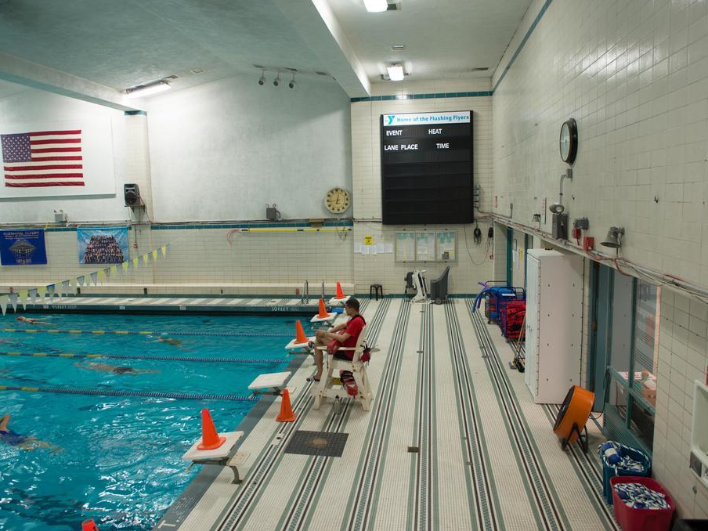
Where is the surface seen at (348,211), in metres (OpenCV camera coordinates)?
(-0.15, -1.34, 13.07)

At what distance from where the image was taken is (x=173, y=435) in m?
6.24

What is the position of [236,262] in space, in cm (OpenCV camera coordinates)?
(-304, -7, 1367)

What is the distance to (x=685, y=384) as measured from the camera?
345cm

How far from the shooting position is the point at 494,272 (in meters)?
12.2

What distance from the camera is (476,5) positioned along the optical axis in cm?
748

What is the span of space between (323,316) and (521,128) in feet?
15.7

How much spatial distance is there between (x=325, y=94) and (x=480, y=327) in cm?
674

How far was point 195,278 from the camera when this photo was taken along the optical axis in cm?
1395

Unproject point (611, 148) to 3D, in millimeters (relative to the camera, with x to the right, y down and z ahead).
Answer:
(2119, -965, 4395)

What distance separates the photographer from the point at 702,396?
10.6 feet

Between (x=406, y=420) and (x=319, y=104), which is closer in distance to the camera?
(x=406, y=420)

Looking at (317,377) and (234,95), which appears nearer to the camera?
(317,377)

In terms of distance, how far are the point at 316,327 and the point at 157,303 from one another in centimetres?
478

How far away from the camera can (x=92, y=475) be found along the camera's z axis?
538 centimetres

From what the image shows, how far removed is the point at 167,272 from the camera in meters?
14.0

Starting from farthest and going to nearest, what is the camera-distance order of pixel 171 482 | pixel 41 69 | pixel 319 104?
pixel 319 104
pixel 41 69
pixel 171 482

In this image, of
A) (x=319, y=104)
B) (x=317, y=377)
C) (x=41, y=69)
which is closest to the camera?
(x=317, y=377)

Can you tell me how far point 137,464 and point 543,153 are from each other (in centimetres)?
602

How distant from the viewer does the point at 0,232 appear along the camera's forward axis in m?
14.7

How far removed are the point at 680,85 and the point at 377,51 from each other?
23.5 feet

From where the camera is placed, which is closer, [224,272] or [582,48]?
[582,48]

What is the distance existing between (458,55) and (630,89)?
21.7 ft
